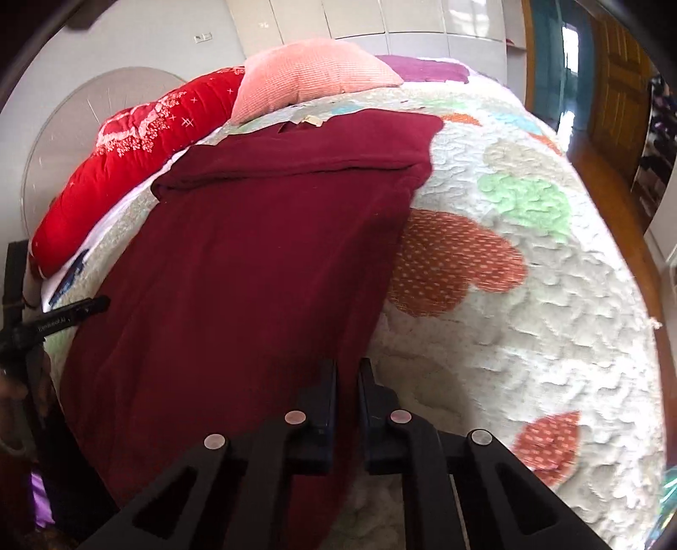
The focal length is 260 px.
- camera distance: point [438, 252] less than point [469, 149]? (yes/no)
- Yes
- In terms of depth, which comes first from the camera: point [482, 397] or point [311, 141]?
- Point [482, 397]
- What's the 3D distance point [469, 149] to point [516, 117], in mm?
- Around 232 mm
- What distance separates point [516, 117] from the camera, in mm?
- Around 290 mm
